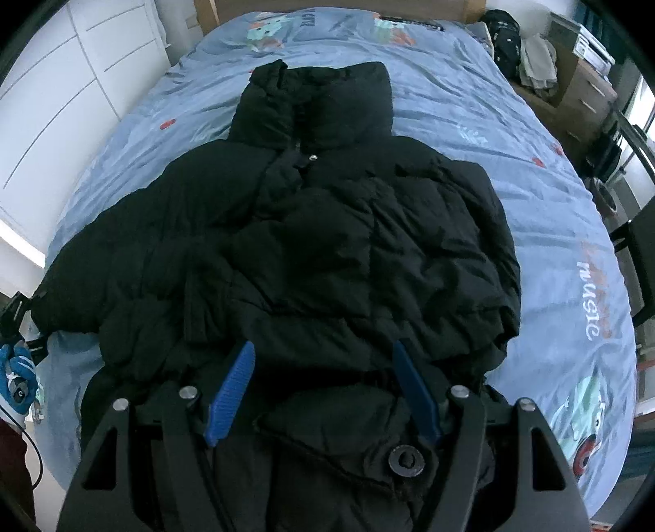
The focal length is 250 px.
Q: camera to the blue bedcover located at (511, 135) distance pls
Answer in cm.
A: 40.2 cm, roughly.
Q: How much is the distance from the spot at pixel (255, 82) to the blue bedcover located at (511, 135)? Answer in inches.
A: Around 22.3 in.
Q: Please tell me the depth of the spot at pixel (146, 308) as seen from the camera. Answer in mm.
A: 222 mm or so.
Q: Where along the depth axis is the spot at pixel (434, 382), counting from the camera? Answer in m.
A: Roughly 0.080 m from the viewpoint.
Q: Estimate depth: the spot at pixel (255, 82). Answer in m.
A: Close to 0.348 m.
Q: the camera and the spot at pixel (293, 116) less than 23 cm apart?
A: no
